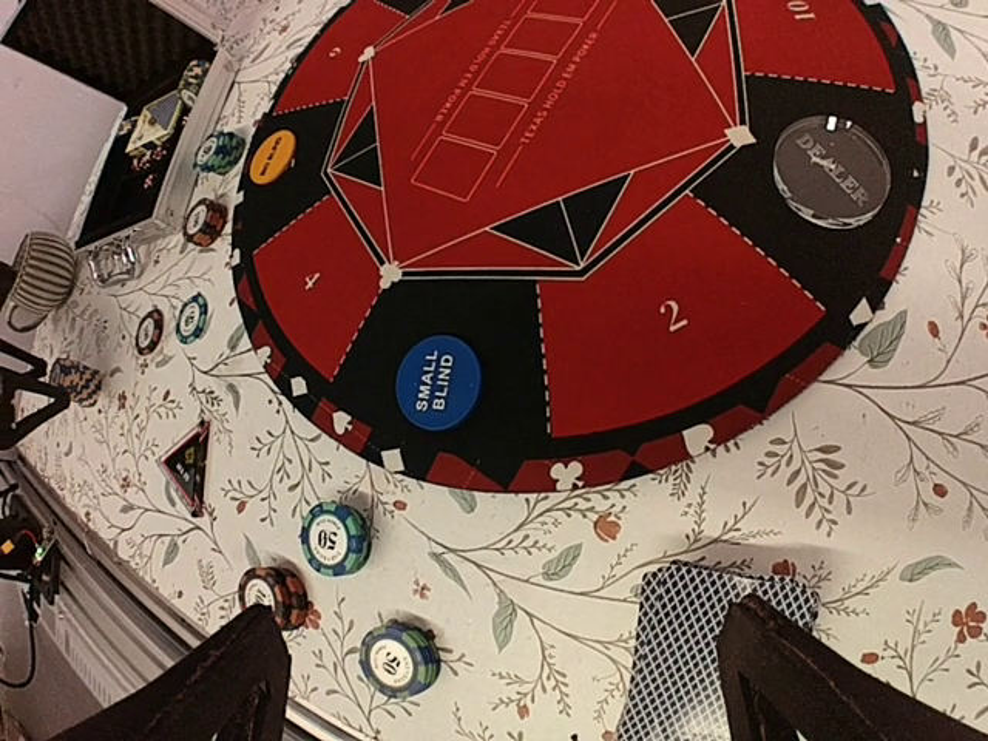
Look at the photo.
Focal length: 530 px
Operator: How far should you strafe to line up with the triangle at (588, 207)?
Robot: Right by 5 centimeters.
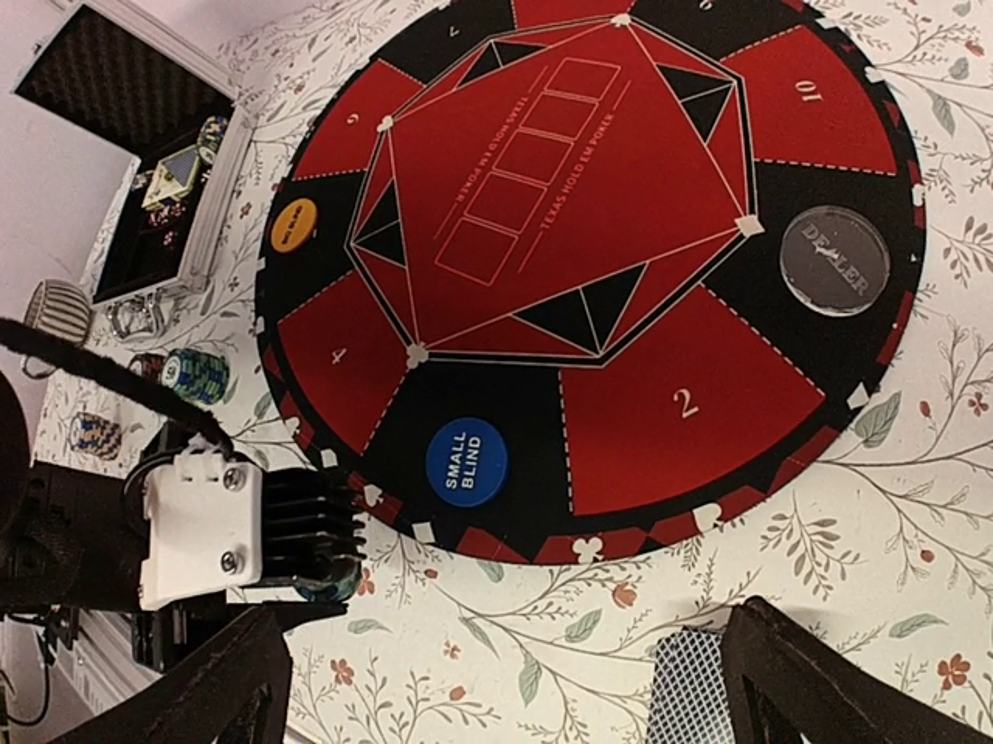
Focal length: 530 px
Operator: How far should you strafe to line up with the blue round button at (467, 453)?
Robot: Left by 2 centimeters.
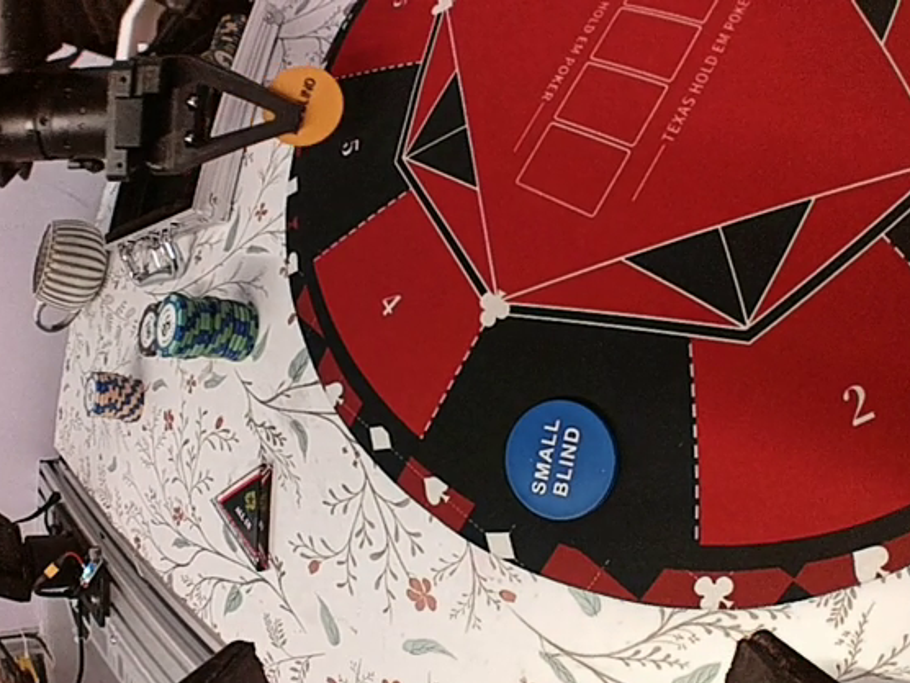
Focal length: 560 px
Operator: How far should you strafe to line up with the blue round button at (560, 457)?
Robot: Right by 3 centimeters.
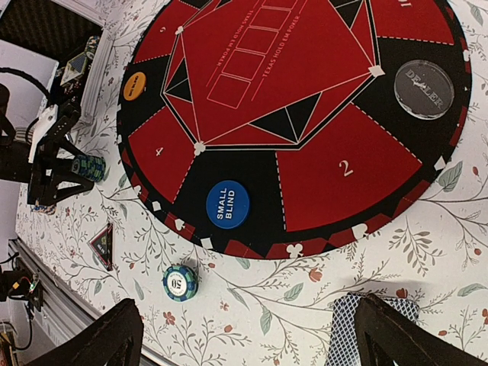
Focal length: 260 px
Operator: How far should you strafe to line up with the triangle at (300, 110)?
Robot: Right by 5 centimeters.
